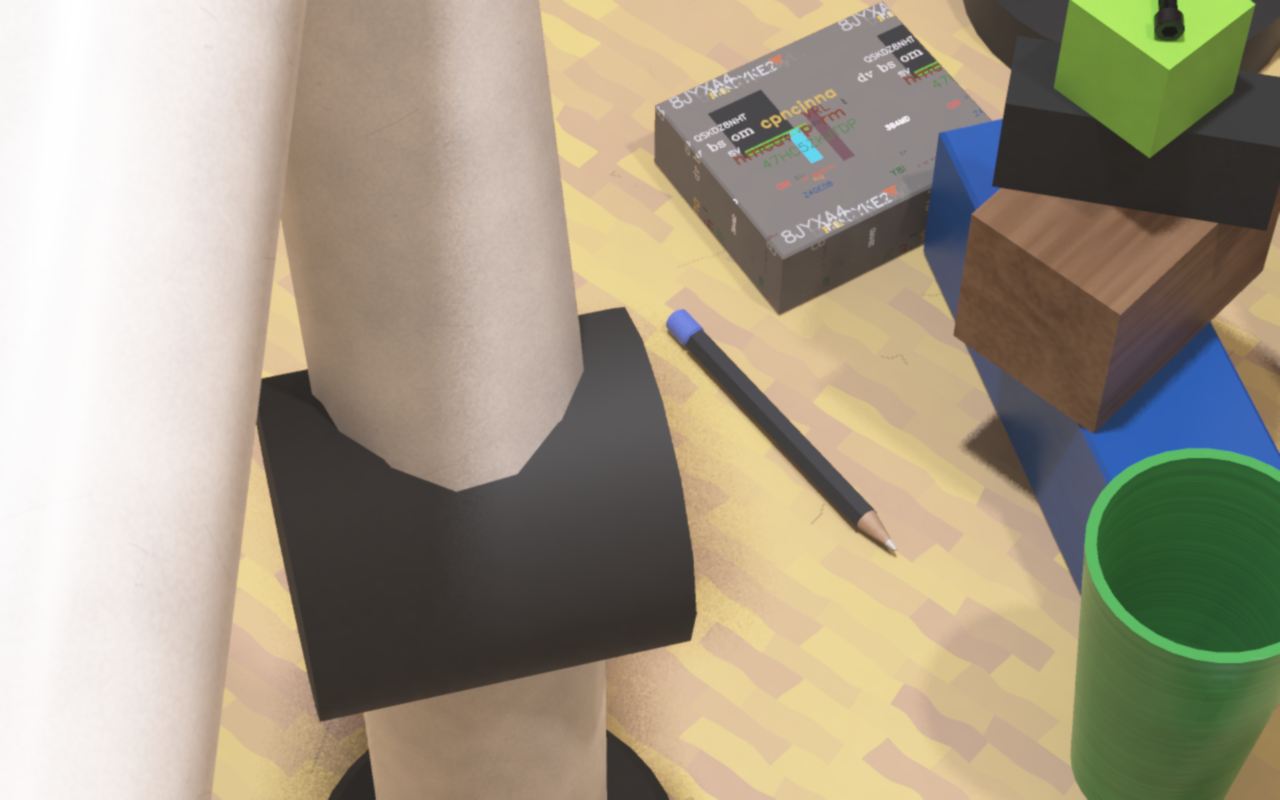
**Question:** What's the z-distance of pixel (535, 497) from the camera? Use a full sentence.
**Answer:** The depth of pixel (535, 497) is 59.5 cm.

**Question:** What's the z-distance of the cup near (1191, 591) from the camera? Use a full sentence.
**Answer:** The depth of the cup near (1191, 591) is 79.2 cm.

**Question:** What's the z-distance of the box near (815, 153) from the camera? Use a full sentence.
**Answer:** The depth of the box near (815, 153) is 91.7 cm.

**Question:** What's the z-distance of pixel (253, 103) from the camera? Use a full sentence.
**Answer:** The depth of pixel (253, 103) is 41.0 cm.

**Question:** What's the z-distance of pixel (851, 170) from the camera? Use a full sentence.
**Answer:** The depth of pixel (851, 170) is 91.2 cm.

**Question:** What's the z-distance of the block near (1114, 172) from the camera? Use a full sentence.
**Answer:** The depth of the block near (1114, 172) is 78.1 cm.

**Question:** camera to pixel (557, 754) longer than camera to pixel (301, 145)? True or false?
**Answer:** true

